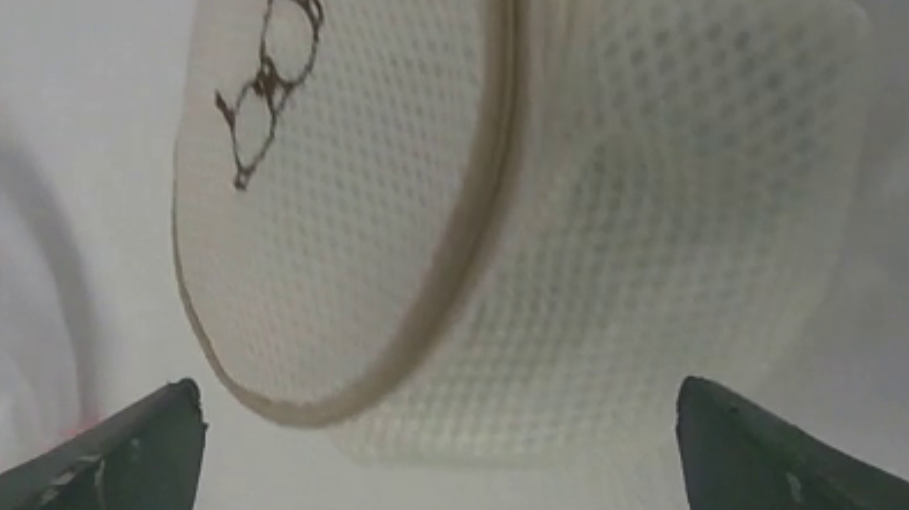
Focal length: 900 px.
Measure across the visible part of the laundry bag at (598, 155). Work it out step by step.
Real size ≈ 17.1 cm
Opposite edges: (192, 49), (846, 221)
Size in pixels = √((846 - 192)² + (221 - 49)²) = 676 px
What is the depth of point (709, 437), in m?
0.131
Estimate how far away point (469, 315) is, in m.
0.189
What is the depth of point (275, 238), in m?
0.219
